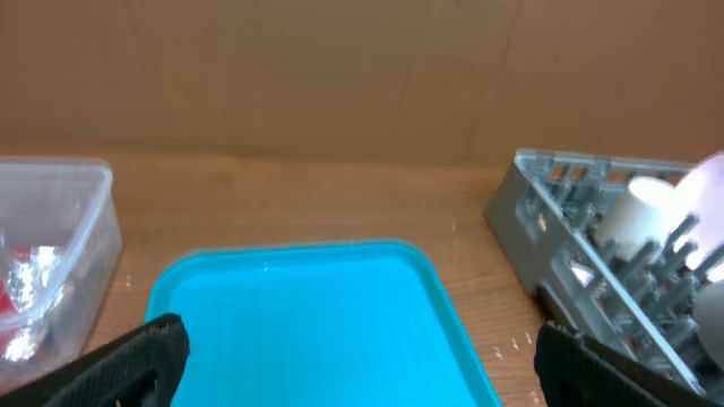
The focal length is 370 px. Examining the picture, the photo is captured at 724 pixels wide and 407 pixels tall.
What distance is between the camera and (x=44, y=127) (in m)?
0.530

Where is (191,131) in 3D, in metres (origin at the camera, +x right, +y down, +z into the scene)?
(-0.265, -0.112, 0.565)

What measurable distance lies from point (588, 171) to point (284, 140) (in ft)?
1.532

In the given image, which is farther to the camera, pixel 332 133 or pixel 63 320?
pixel 332 133

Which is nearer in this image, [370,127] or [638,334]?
[638,334]

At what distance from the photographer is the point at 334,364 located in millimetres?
341

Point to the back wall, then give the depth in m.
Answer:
(338, 78), 0.546 m

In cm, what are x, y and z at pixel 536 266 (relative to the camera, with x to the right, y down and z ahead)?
(20.9, 7.5, 44.0)

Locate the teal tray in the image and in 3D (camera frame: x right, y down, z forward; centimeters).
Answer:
(306, 328), at (-5.7, 12.4, 36.7)

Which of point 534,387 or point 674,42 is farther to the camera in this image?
point 674,42

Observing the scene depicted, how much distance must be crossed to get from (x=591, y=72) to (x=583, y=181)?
197mm

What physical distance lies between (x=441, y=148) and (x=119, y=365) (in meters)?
0.623

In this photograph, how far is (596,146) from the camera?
70.3 cm

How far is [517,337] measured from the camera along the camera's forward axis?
39.8cm

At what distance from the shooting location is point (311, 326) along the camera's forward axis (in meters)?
0.369

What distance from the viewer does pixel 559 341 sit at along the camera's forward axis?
0.086 m

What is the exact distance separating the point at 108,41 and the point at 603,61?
0.735 m

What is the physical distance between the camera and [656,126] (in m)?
0.695

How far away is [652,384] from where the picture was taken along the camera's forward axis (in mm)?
62
